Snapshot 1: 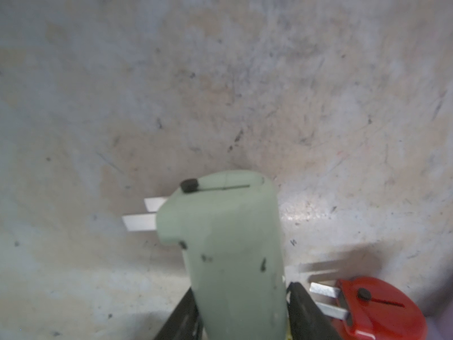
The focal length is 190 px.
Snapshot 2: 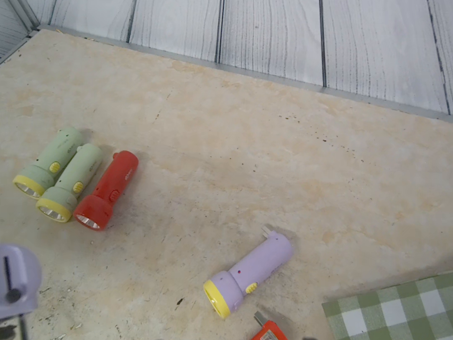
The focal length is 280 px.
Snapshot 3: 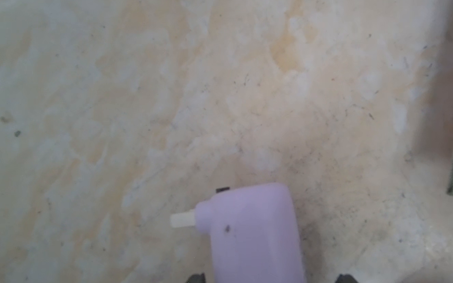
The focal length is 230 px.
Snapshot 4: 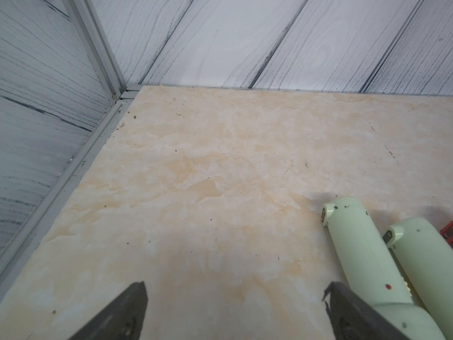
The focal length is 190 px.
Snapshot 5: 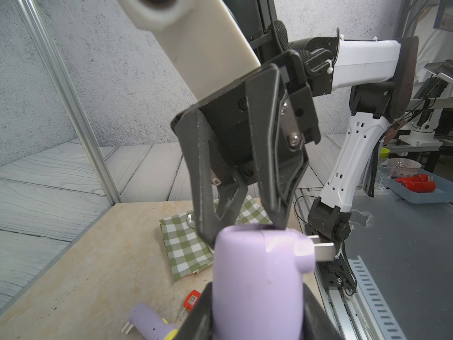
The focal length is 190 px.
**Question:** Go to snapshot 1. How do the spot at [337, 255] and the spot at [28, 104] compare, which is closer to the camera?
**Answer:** The spot at [28, 104]

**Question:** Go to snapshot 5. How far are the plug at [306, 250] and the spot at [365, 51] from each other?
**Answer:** 35.7cm

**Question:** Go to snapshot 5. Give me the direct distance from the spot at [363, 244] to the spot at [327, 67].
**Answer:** 45.4cm

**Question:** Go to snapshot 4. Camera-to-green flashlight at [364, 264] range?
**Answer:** 13.7cm

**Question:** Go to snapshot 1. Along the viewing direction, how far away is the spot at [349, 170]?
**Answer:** 7.9cm

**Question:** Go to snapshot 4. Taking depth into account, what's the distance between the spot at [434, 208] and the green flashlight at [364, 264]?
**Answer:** 14.9cm

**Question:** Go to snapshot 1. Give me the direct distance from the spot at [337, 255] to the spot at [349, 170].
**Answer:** 4.6cm

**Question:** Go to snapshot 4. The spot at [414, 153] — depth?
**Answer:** 26.1cm

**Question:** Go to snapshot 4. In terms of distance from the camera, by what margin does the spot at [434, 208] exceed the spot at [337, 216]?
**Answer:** 3.1cm

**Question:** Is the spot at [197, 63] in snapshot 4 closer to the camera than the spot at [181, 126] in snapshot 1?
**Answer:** No

